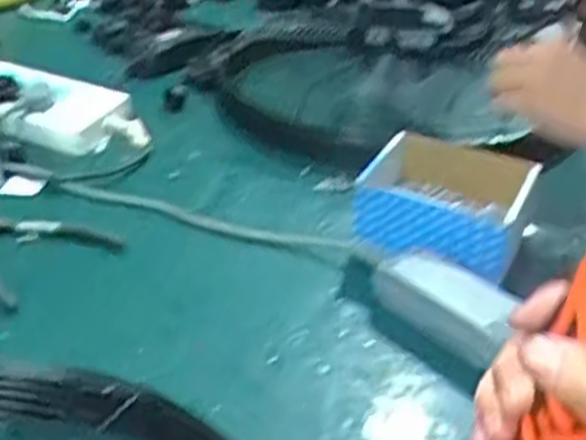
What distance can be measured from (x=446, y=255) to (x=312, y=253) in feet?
0.39

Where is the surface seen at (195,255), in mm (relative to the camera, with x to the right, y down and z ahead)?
(-87, 32, 723)

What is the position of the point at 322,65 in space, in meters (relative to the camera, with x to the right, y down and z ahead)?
(0.038, -0.197, 1.035)

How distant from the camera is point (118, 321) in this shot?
0.62 meters

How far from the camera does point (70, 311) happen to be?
631 mm

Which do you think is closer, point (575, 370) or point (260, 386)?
point (575, 370)

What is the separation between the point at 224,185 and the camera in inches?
31.41

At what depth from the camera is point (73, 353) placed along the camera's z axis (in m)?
0.59

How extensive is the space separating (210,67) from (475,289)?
0.54 metres

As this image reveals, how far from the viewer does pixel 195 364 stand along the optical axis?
590 mm

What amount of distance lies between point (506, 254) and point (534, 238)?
0.332 ft

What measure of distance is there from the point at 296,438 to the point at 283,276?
0.20m

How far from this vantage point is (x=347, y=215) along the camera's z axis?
0.74 meters

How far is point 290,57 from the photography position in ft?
3.53

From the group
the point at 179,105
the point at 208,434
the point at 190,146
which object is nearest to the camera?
the point at 208,434

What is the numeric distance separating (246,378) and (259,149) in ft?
1.15

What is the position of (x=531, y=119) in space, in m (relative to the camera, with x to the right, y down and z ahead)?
(0.219, -0.093, 0.760)

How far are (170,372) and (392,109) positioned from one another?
22.64 inches

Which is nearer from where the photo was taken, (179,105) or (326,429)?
(326,429)

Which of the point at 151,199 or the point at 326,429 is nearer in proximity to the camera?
the point at 326,429

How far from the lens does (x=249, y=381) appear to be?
0.58m

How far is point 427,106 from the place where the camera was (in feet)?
3.20

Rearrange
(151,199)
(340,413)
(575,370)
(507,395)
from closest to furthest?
(575,370) < (507,395) < (340,413) < (151,199)
